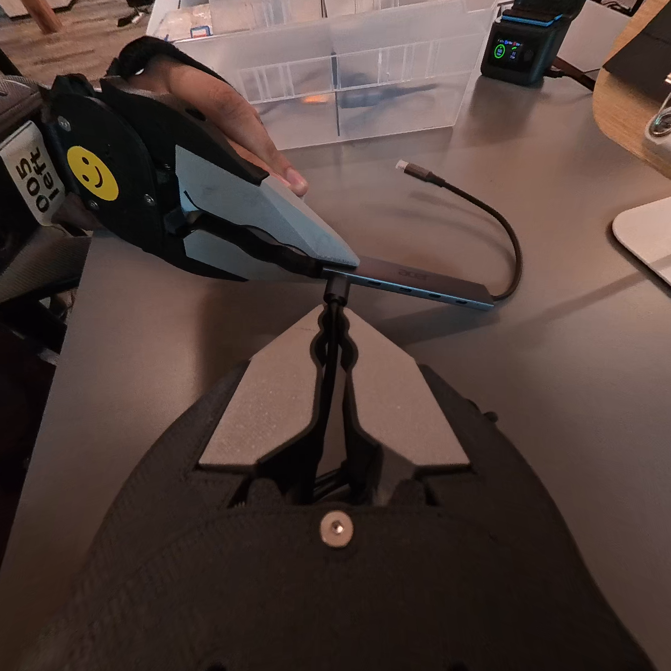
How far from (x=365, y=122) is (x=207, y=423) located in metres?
0.36

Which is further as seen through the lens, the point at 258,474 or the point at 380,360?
the point at 380,360

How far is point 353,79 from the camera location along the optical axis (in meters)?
0.27

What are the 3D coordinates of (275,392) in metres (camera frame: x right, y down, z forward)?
(-0.018, 0.017, 0.083)

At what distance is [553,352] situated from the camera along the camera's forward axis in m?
0.19

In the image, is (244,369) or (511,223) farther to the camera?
(511,223)

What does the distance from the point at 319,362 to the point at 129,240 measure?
0.16 m

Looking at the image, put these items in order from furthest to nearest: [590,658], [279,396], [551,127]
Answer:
[551,127] → [279,396] → [590,658]

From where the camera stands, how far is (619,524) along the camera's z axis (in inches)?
5.56

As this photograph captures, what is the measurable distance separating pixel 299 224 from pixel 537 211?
229mm

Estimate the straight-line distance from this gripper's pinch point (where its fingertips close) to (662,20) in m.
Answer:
0.24

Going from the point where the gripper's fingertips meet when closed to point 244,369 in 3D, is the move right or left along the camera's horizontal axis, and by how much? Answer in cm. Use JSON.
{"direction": "left", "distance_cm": 2.9}

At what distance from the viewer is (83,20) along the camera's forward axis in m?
3.40

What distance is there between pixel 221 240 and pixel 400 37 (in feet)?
0.84

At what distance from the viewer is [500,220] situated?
0.788ft

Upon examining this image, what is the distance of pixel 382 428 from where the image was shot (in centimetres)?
7.2

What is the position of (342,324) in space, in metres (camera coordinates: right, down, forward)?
(0.003, -0.005, 0.122)

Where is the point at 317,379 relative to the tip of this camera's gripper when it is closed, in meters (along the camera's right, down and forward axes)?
(-0.005, 0.028, -0.064)

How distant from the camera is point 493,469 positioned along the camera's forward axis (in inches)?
2.50

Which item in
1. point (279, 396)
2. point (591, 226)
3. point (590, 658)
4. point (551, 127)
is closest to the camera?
point (590, 658)

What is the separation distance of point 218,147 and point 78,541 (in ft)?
0.73

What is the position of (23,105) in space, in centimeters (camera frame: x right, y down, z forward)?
(-14.0, -10.3, 12.6)

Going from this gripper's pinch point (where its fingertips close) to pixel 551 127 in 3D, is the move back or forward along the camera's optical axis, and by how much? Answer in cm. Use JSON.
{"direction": "forward", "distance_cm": 15.3}

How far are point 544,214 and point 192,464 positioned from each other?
31.3cm

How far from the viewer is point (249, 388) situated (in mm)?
85

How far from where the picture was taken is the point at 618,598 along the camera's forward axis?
0.13 metres

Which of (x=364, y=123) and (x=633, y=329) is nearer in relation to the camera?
(x=633, y=329)
